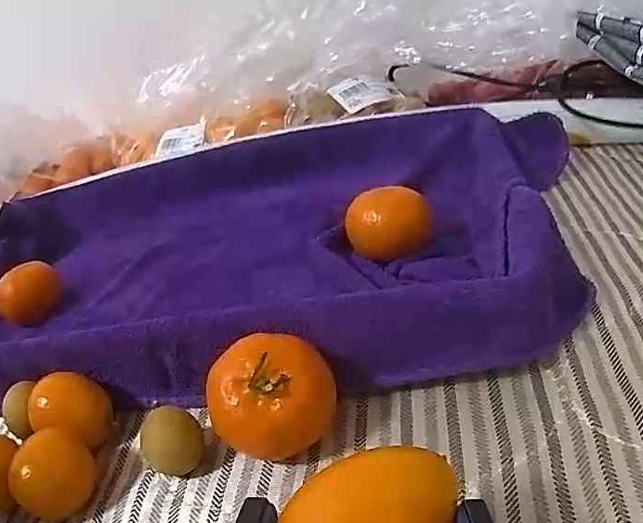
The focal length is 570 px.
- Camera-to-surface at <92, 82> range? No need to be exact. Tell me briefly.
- 56 cm from the camera.
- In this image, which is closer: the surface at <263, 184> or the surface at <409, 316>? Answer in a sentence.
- That's the surface at <409, 316>.
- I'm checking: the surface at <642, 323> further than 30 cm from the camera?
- nope
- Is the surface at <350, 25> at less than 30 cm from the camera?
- nope
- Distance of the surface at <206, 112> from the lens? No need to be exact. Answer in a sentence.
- It's about 48 cm away.
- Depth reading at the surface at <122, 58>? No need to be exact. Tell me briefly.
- 55 cm or so.
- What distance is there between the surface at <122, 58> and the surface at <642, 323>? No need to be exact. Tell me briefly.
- 53 cm or so.
